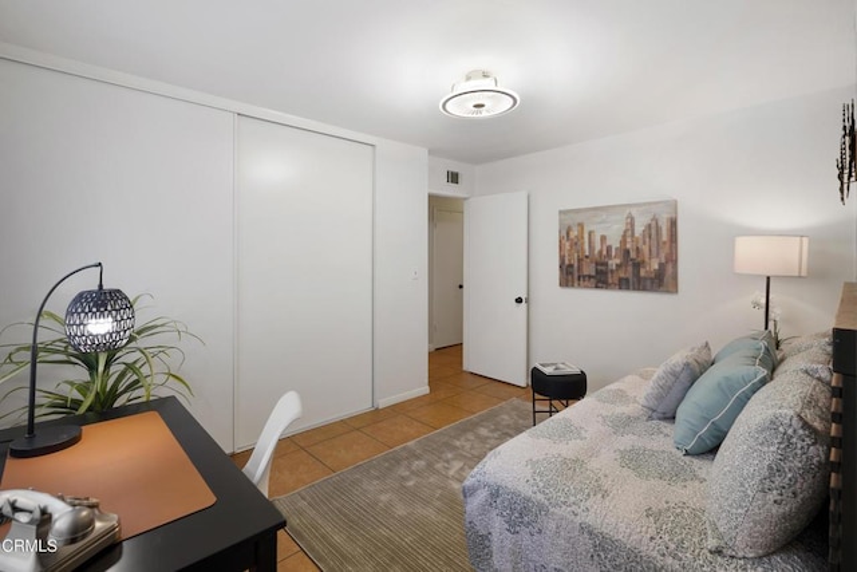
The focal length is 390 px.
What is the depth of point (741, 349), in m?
2.013
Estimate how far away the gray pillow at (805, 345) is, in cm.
189.9
